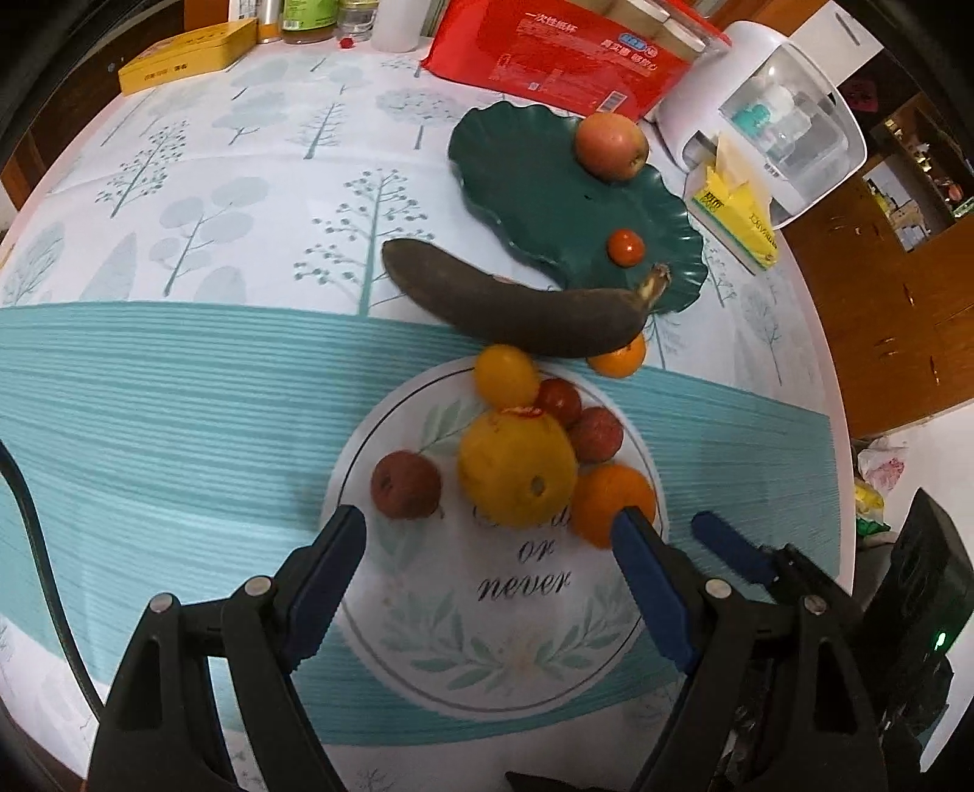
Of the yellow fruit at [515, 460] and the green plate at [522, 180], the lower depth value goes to the yellow fruit.
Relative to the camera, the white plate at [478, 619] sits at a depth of 17 cm.
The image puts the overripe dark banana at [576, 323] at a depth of 17 cm.
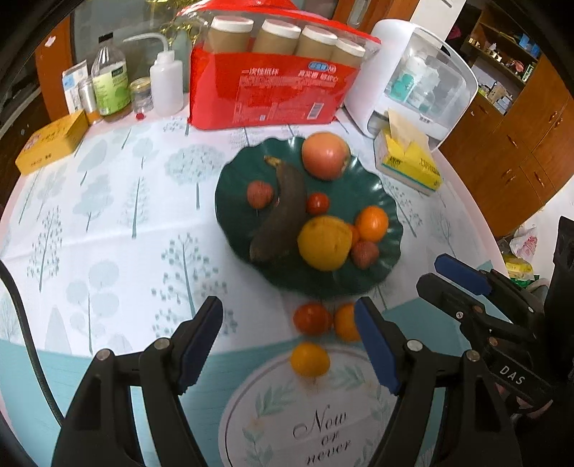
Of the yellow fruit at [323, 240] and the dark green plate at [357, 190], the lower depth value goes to the yellow fruit.
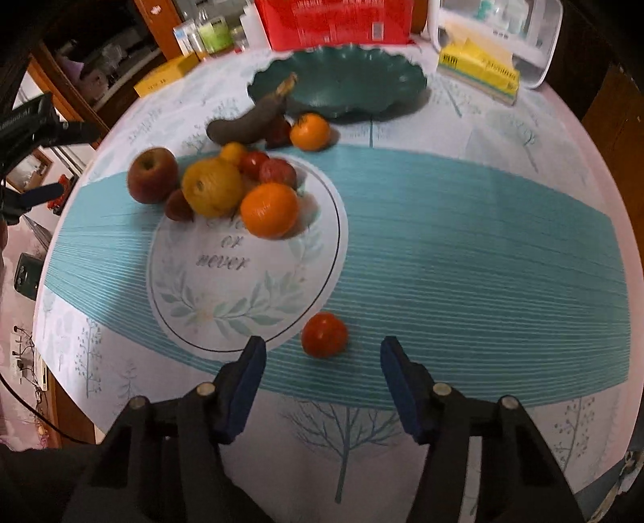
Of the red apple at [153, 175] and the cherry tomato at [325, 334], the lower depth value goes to the cherry tomato.
